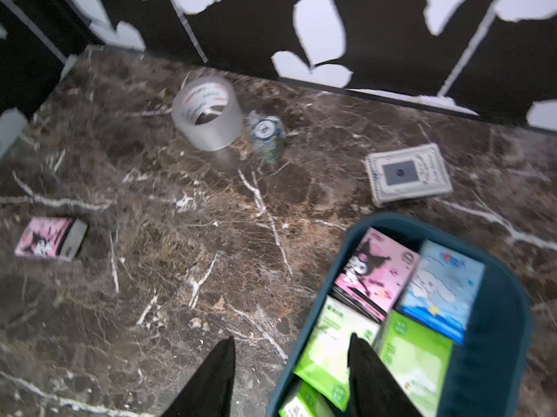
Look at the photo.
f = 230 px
For the tool tip to get to the green pack located at (321, 369), move it 28 mm right, 121 mm down and 67 mm forward.
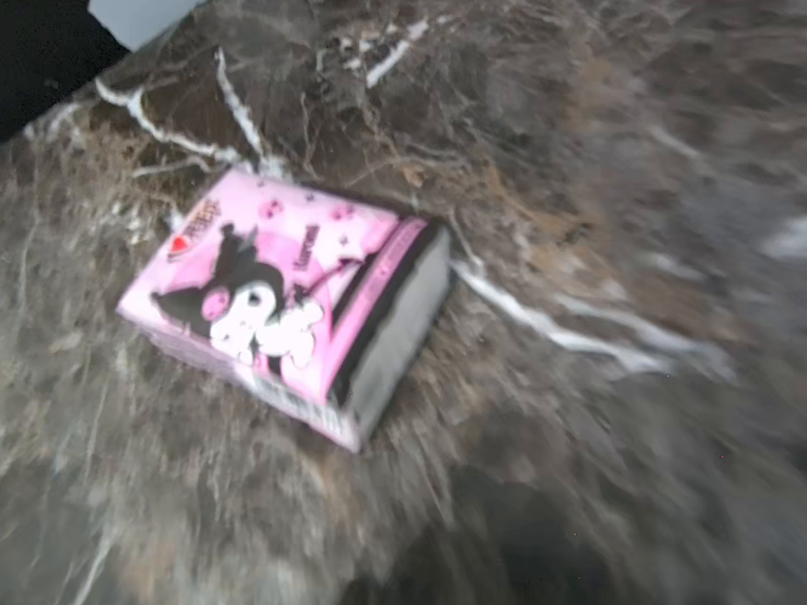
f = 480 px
For the tool tip to get to the pink cartoon pack located at (293, 289), move it 20 mm left, 43 mm up and 42 mm forward.
